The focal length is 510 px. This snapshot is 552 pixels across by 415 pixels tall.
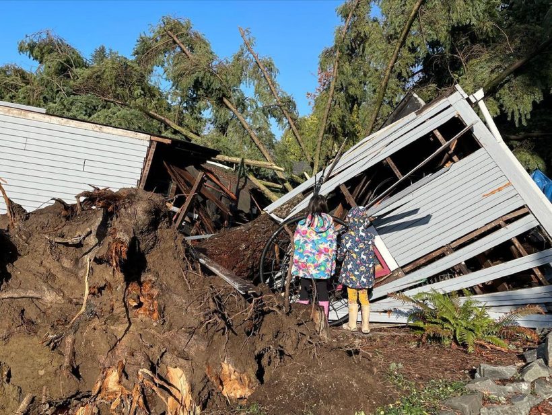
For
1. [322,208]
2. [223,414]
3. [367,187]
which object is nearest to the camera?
[223,414]

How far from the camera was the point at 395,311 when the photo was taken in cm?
718

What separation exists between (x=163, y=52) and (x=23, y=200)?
569 cm

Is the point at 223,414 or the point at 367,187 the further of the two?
the point at 367,187

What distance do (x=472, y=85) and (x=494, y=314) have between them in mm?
5825

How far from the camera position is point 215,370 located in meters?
4.55

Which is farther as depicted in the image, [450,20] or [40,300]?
[450,20]

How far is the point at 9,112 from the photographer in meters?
10.5

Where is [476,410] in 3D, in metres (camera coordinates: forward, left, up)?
(4.33, -1.70, -1.72)

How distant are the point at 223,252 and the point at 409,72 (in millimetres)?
7795

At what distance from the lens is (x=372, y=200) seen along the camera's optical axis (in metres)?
7.52

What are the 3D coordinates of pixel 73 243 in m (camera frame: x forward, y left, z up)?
(4.70, 1.86, -0.33)

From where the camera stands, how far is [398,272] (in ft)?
24.1

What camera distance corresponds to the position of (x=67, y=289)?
476 cm

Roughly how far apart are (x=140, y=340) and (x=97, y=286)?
62cm

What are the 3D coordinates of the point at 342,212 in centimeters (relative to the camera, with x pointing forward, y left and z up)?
(827, -107, -8)

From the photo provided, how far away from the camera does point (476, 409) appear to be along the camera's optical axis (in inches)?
171

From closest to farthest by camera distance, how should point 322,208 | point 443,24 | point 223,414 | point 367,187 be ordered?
point 223,414 < point 322,208 < point 367,187 < point 443,24

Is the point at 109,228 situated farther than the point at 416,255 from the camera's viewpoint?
No

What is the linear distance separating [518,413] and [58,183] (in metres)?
9.47

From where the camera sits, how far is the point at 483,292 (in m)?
7.02

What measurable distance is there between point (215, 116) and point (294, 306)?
9.12m

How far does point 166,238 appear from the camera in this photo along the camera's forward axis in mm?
4996
